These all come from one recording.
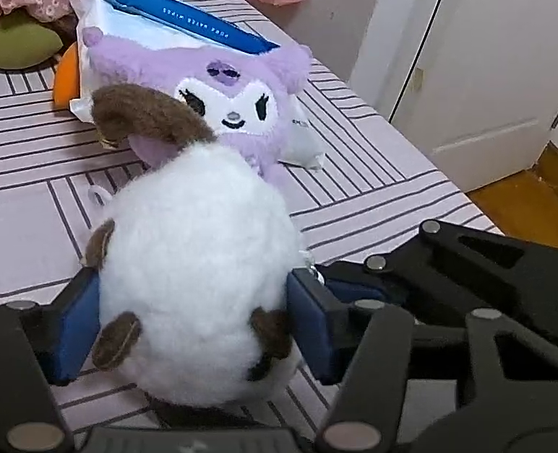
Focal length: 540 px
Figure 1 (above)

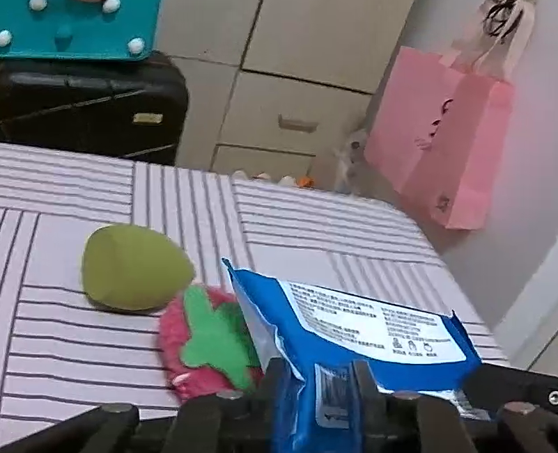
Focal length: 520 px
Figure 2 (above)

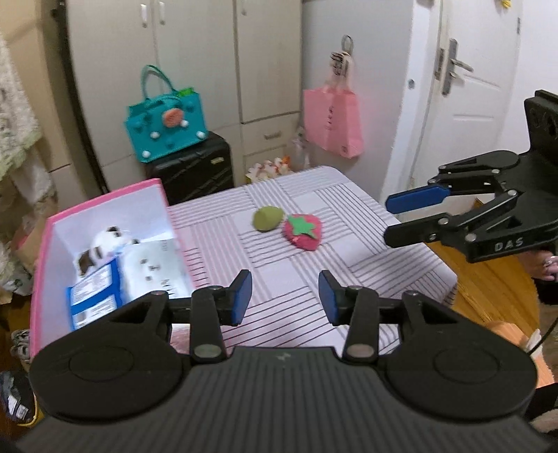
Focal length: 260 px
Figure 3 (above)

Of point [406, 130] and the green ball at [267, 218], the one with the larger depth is point [406, 130].
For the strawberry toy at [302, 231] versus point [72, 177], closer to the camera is the strawberry toy at [302, 231].
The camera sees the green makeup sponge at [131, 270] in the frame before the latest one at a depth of 228 mm.
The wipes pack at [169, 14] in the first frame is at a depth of 285 mm.
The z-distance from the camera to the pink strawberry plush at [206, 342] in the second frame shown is 199 mm.
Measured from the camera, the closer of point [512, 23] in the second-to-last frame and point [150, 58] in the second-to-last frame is point [512, 23] in the second-to-last frame.
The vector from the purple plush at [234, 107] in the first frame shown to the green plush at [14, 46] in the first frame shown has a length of 158 mm.
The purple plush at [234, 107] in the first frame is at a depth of 219 mm.
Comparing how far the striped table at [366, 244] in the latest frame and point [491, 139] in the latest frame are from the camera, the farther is point [491, 139] in the latest frame.
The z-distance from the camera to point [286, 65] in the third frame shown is 1152 mm.
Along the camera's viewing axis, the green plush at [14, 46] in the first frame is 277 mm out.
